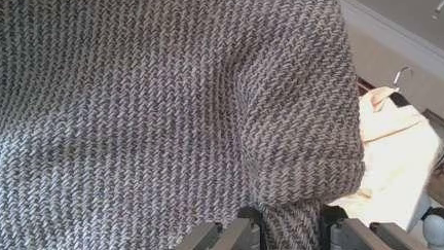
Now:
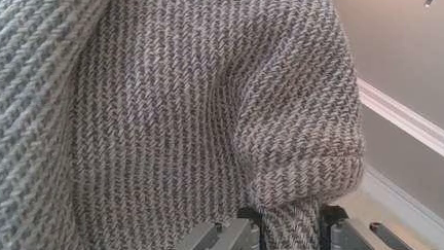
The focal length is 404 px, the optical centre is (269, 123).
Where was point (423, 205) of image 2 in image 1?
[443, 50]
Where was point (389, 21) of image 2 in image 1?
out of view
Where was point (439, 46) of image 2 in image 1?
out of view
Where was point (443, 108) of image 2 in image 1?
out of view
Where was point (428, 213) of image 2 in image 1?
out of view
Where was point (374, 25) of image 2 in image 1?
out of view
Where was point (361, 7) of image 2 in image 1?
out of view
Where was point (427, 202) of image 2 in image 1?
out of view
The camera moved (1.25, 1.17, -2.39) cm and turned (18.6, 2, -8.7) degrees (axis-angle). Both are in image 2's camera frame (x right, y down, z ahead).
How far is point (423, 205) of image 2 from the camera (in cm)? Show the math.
Match in image 1: (443, 50)
Lens distortion: small
Corrected for the turn = (443, 50) rotated by (-18.6, -2, 8.7) degrees = (426, 208)
Parallax in x = 426 − 423 = 3 px, too small to triangulate
Estimated depth ≈ 360.3 cm
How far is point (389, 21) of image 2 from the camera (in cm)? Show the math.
Match in image 1: out of view, so can't triangulate
Estimated depth ≈ 254.1 cm
